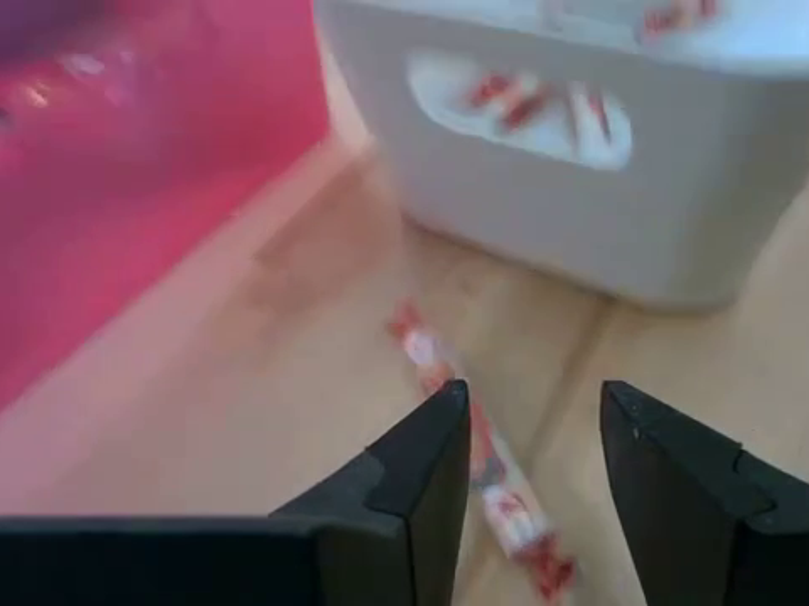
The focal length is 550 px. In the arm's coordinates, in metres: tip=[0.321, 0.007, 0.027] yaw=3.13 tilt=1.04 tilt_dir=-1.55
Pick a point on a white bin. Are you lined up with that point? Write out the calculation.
White bin: pixel (651, 187)
Spot straight below the gripper: (534, 470)
Error right in the picture ≈ 0.027 m
Error up in the picture ≈ 0.044 m
Picture right, in the arm's axes = (cos(yaw), sin(yaw)) = (cos(3.13), sin(3.13)) = (-1.000, 0.012)
Picture up, in the arm's axes = (-sin(yaw), cos(yaw)) = (-0.012, -1.000)
Move = error right · picture right + error up · picture up = 0.027 · (-1.000, 0.012) + 0.044 · (-0.012, -1.000) = (-0.028, -0.044) m
Target = tip + move = (0.321, 0.007) + (-0.028, -0.044) = (0.293, -0.037) m
Distance to move = √((-0.028)² + (-0.044)²) = 0.052 m
Lined up (within 0.02 m)? 0.052 ≥ 0.02, so no
